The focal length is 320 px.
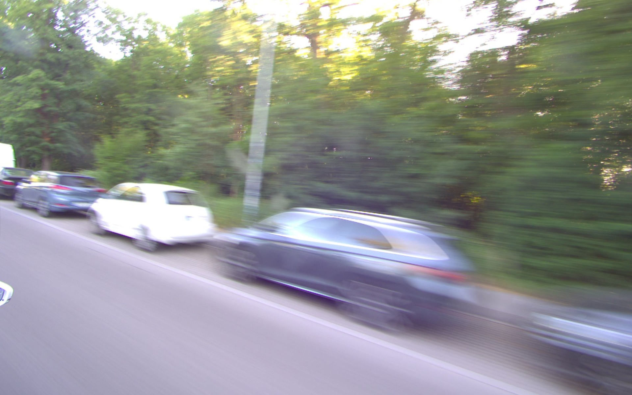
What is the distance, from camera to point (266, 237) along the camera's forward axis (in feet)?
17.9

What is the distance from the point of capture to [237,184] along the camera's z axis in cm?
2088

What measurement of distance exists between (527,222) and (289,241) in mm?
5869

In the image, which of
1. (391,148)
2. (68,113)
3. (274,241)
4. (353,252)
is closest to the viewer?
(353,252)

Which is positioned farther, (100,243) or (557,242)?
(100,243)

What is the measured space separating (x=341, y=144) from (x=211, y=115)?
23.4 feet

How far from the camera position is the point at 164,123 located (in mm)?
26777

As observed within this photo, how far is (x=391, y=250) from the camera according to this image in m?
4.42

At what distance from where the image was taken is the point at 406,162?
32.0 feet

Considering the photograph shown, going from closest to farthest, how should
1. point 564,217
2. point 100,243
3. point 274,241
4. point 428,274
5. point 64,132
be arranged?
1. point 428,274
2. point 274,241
3. point 564,217
4. point 100,243
5. point 64,132

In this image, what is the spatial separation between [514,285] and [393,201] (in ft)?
11.7

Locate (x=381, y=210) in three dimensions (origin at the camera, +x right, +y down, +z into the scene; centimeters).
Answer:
(204, 12, 1032)

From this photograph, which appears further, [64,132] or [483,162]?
[64,132]

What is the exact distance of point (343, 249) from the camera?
4706 mm

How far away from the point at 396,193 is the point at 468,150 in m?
5.88

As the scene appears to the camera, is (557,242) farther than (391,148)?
No

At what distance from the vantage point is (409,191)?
932 centimetres

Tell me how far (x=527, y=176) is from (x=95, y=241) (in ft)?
35.2

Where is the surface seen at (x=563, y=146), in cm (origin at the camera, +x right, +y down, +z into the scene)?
(594, -138, 784)

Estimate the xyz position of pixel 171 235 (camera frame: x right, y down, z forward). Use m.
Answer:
(-3.31, 0.64, 7.37)

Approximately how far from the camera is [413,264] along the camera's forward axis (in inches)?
166

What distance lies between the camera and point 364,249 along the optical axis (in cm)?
458

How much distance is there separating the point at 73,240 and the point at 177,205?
2.62 m
